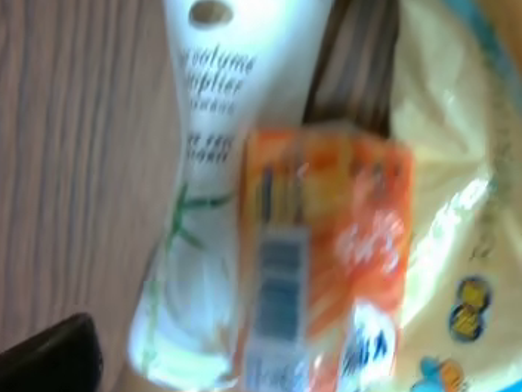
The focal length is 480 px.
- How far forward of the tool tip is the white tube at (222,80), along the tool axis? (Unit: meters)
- About 0.051 meters.
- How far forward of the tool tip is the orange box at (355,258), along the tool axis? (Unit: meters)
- About 0.039 meters.
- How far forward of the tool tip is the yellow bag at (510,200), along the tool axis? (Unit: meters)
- About 0.061 meters.
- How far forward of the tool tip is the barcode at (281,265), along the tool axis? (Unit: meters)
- About 0.029 meters.
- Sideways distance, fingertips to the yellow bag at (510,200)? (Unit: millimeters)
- Right: 57 millimeters.
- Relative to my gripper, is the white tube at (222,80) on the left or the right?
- Left.
